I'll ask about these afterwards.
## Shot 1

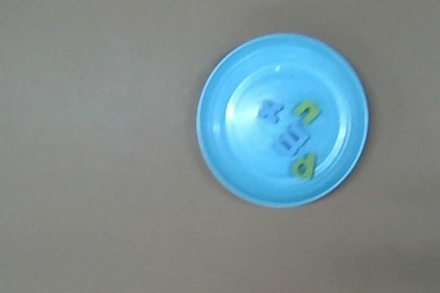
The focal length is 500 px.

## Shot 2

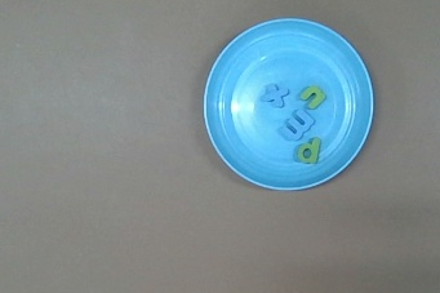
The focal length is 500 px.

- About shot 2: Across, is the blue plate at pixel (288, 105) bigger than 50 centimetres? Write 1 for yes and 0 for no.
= 0
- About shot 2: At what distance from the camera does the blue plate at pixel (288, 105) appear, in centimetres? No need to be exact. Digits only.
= 61
